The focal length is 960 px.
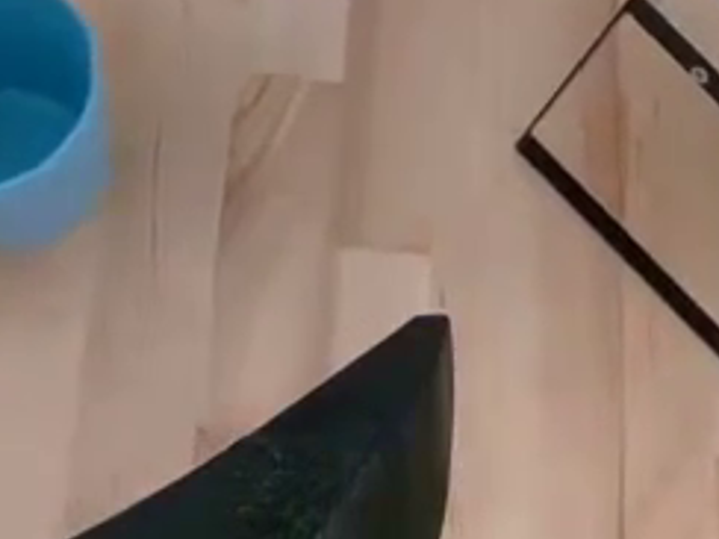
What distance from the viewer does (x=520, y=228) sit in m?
0.448

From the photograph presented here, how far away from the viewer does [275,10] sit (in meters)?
0.457

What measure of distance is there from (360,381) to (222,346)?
1.102 feet

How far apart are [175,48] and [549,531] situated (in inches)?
10.66

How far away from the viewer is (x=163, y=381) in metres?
0.414

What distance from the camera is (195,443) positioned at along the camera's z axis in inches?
16.13

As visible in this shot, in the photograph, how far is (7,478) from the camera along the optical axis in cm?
39.9

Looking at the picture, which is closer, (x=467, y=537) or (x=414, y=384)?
(x=414, y=384)

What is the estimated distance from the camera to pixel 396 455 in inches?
3.13

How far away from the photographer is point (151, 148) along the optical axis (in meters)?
0.435

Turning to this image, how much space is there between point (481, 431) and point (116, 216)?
0.590ft

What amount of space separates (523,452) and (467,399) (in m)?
0.034

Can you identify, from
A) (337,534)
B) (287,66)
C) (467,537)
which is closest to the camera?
(337,534)

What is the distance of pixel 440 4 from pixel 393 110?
0.063m

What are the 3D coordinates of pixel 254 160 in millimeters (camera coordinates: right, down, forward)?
(-44, -49, 440)

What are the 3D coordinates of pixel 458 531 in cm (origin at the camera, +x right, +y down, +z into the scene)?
(4.4, 11.1, 41.4)

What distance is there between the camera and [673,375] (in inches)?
17.34

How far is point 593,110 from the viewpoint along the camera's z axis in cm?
46.5

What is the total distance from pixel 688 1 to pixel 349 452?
0.270 m

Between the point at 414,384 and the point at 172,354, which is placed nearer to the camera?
the point at 414,384

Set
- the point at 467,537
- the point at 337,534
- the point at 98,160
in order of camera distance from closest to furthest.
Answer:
the point at 337,534 → the point at 98,160 → the point at 467,537

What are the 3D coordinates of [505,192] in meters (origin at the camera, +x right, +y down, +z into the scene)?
(0.070, -0.036, 0.450)
